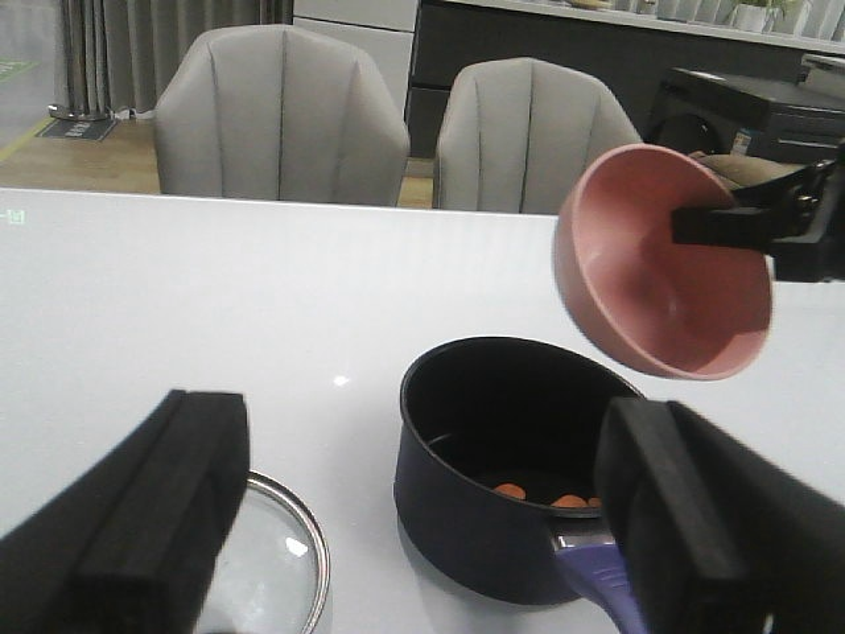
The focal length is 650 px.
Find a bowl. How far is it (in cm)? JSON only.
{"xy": [676, 311], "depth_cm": 39.3}
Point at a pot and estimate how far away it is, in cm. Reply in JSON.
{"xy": [499, 410], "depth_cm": 49.8}
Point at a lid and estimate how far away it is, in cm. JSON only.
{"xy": [268, 588], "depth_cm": 37.2}
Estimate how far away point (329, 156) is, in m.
1.350
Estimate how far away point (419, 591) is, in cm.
38.2
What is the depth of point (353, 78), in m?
1.320
